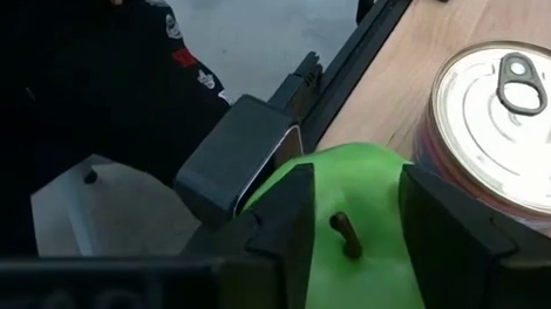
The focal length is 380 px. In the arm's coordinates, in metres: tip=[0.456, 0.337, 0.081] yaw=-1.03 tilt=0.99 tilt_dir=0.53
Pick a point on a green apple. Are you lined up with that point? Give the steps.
Green apple: pixel (361, 281)
Going straight down, the gripper lands at: (354, 176)
Gap right in the image ≈ 0.002 m
Gap up in the image ≈ -0.027 m
Image right, in the arm's axes = (cos(yaw), sin(yaw)) = (cos(-1.03), sin(-1.03)) = (0.515, -0.857)
Image up, in the arm's axes = (-sin(yaw), cos(yaw)) = (0.857, 0.515)
Move = gap right · image right + gap up · image up = 0.002 · (0.515, -0.857) + (-0.027) · (0.857, 0.515) = (-0.022, -0.016) m
Goal = tip + move = (0.456, 0.337) + (-0.022, -0.016) = (0.434, 0.321) m
Distance to move = √((-0.022)² + (-0.016)²) = 0.027 m
Lined up (within 0.02 m)? 0.027 ≥ 0.02, so no
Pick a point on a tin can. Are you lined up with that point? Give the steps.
Tin can: pixel (525, 136)
Going straight down, the gripper lands at: (354, 176)
Gap right in the image ≈ 0.075 m
Gap up in the image ≈ 0.033 m
Image right, in the arm's axes = (cos(yaw), sin(yaw)) = (cos(-1.03), sin(-1.03)) = (0.515, -0.857)
Image up, in the arm's axes = (-sin(yaw), cos(yaw)) = (0.857, 0.515)
Move = gap right · image right + gap up · image up = 0.075 · (0.515, -0.857) + 0.033 · (0.857, 0.515) = (0.067, -0.047) m
Goal = tip + move = (0.456, 0.337) + (0.067, -0.047) = (0.523, 0.290) m
Distance to move = √(0.067² + (-0.047)²) = 0.082 m
Lined up (within 0.02 m)? 0.082 ≥ 0.02, so no
